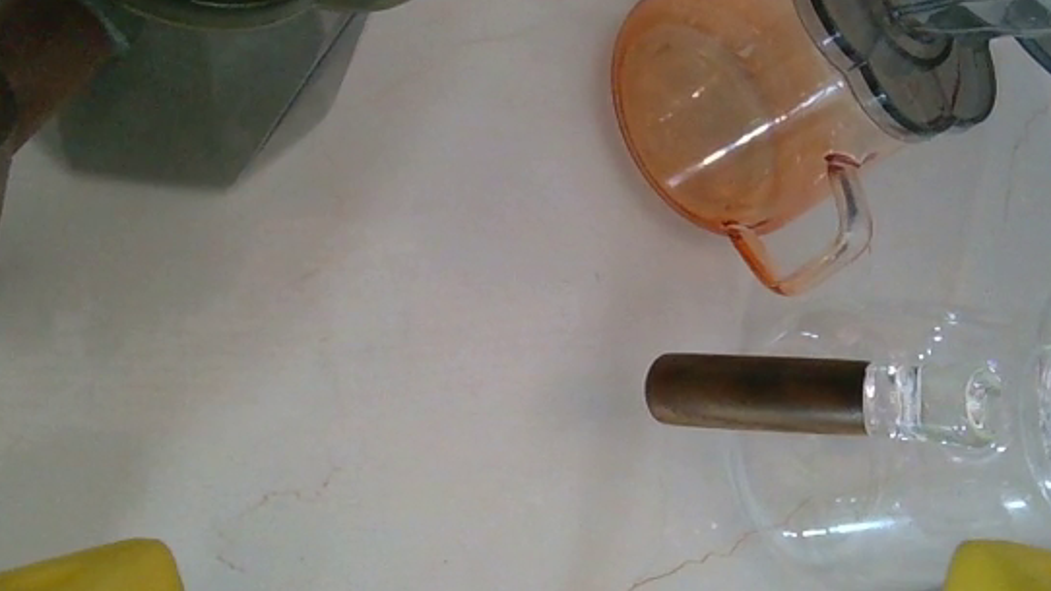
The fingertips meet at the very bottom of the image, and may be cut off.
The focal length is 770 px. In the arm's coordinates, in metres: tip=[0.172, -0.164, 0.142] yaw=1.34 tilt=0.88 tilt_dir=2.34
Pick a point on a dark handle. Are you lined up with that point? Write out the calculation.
Dark handle: pixel (706, 392)
Spot straight below the gripper: (295, 537)
Error right in the picture ≈ 0.099 m
Error up in the picture ≈ 0.038 m
Picture right, in the arm's axes = (cos(yaw), sin(yaw)) = (cos(1.34), sin(1.34)) = (0.229, 0.973)
Picture up, in the arm's axes = (-sin(yaw), cos(yaw)) = (-0.973, 0.229)
Move = error right × picture right + error up × picture up = 0.099 × (0.229, 0.973) + 0.038 × (-0.973, 0.229) = (-0.014, 0.105) m
Target = tip + move = (0.172, -0.164) + (-0.014, 0.105) = (0.158, -0.059) m
Distance to move = √((-0.014)² + 0.105²) = 0.106 m
Lined up (within 0.02 m)? 0.106 ≥ 0.02, so no
